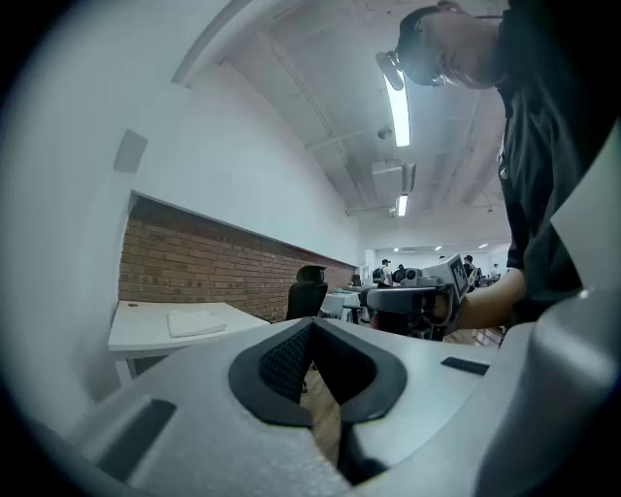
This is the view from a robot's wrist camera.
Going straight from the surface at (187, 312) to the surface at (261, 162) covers 1.51 m.
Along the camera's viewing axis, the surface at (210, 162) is 0.94 m out.
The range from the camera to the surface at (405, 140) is 1.58 m.
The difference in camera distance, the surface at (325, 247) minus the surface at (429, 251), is -1.60 m.
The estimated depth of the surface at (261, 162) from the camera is 1.42 m.
